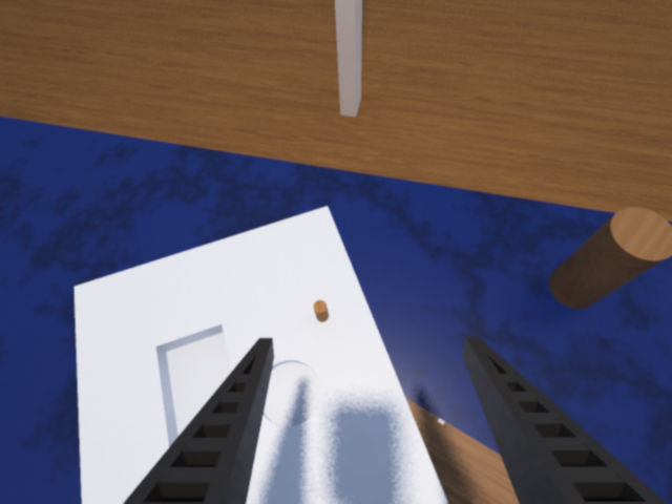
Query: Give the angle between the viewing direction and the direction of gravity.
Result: 27°.
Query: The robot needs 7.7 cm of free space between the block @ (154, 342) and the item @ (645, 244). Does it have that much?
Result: Yes.
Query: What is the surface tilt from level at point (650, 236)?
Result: 0°.
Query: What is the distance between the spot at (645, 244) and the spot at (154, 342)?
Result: 28.3 cm.
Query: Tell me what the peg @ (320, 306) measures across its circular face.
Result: 0.8 cm.
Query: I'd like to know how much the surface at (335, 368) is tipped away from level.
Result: 0°.
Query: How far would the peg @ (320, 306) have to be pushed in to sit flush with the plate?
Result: 1.7 cm.
